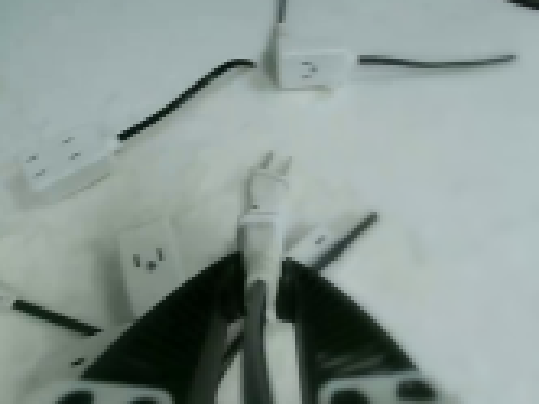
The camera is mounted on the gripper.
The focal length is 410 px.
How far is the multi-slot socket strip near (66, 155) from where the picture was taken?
25.0cm or so.
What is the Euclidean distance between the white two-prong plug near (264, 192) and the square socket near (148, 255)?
Roughly 7.7cm.
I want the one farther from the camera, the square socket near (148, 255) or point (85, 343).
the square socket near (148, 255)
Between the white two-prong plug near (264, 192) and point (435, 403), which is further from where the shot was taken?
The white two-prong plug near (264, 192) is the farther one.
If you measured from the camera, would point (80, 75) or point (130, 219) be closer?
Closer: point (130, 219)
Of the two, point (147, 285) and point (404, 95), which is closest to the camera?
The closer one is point (147, 285).
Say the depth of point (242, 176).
The camera is 26.2cm from point (242, 176).
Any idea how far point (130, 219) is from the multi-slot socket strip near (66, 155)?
About 5.7cm.
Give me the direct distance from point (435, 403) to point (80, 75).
Just about 31.6cm.
